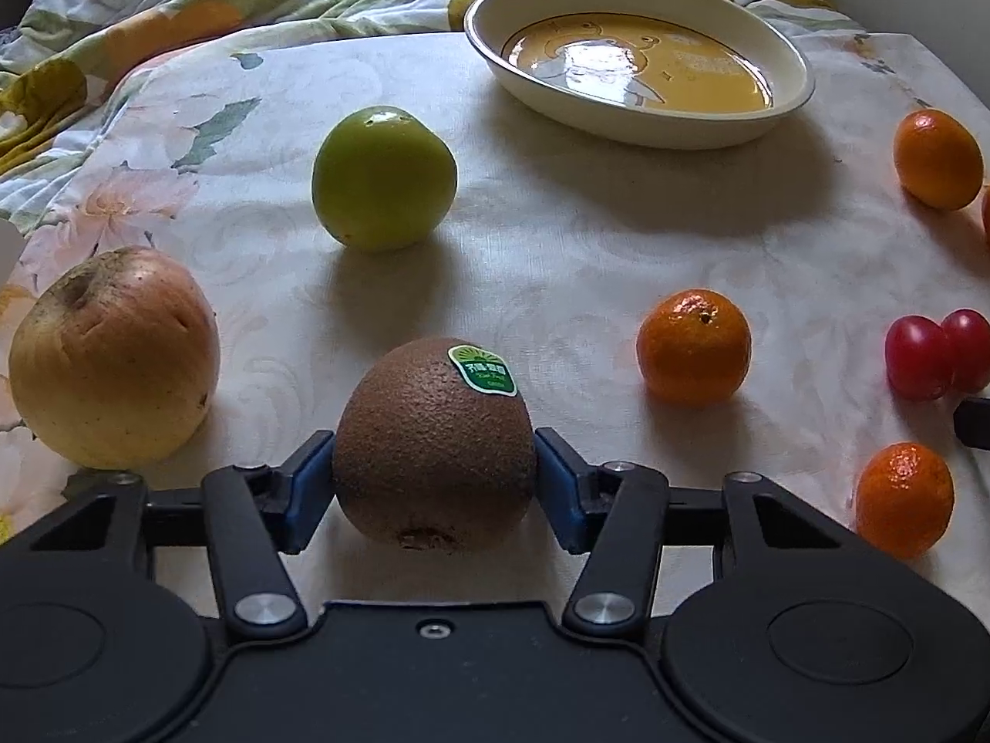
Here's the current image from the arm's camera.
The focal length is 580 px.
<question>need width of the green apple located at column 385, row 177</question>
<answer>That'd be about 52 mm.</answer>
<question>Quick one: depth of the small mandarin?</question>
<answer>Roughly 153 mm from the viewpoint.</answer>
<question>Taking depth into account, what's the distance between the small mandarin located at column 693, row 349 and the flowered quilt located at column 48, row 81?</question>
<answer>About 974 mm.</answer>
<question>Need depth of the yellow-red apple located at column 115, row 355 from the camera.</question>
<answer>About 135 mm.</answer>
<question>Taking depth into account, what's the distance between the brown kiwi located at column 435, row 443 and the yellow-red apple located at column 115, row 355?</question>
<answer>I'd say 87 mm.</answer>
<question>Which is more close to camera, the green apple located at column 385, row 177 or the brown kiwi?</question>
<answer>The brown kiwi is closer to the camera.</answer>
